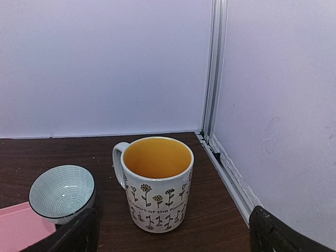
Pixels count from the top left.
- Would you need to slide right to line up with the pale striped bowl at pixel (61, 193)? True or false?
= False
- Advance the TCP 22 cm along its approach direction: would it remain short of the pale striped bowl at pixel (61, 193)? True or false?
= False
